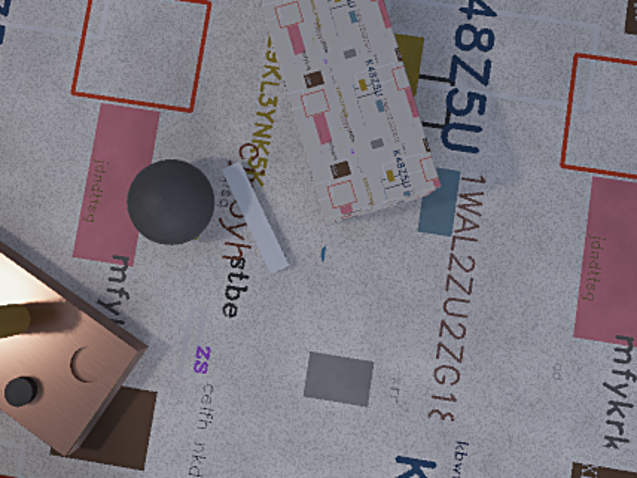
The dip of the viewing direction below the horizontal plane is 88°.
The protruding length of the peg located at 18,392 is 8 mm.
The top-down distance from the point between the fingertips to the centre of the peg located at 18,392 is 211 mm.
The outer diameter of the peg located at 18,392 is 19 mm.
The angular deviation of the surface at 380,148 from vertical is 90°.
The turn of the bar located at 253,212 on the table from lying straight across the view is 64°.
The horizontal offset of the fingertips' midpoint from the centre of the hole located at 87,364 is 165 mm.
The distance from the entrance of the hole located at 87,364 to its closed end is 4 mm.
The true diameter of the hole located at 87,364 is 25 mm.
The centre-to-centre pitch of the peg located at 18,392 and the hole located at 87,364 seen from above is 48 mm.
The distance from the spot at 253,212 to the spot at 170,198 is 71 mm.
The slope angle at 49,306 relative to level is 0°.
